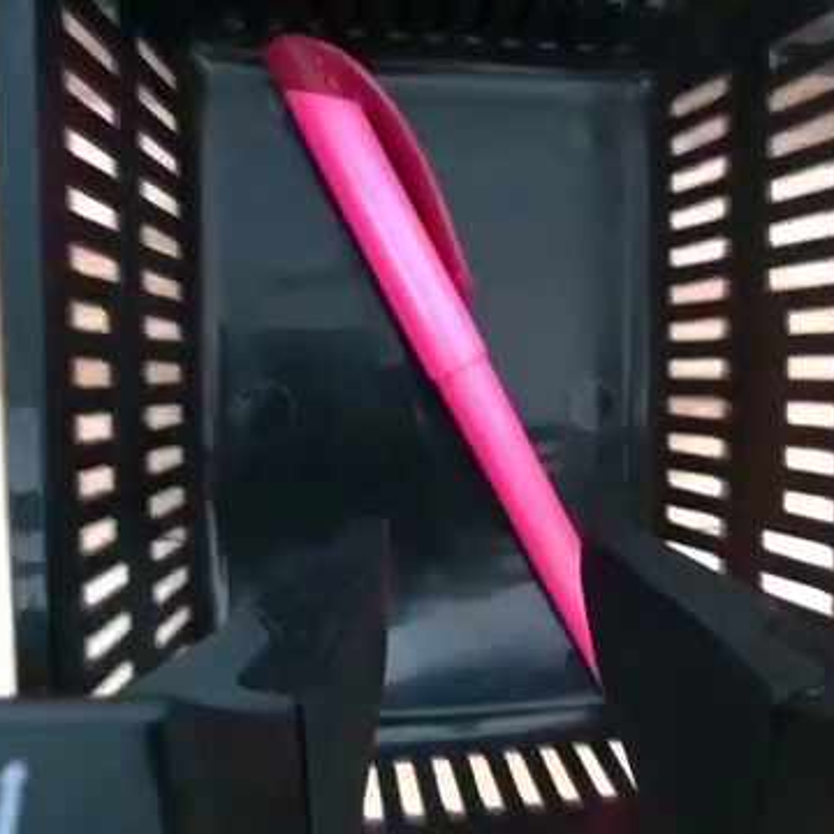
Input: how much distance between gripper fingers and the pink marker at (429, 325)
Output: About 4.4 centimeters.
